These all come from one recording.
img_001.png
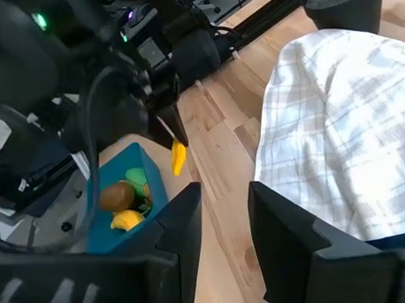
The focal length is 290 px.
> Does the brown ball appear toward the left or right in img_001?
Left.
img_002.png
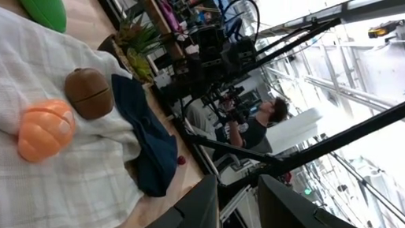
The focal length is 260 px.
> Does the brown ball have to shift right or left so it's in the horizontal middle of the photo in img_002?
Right.
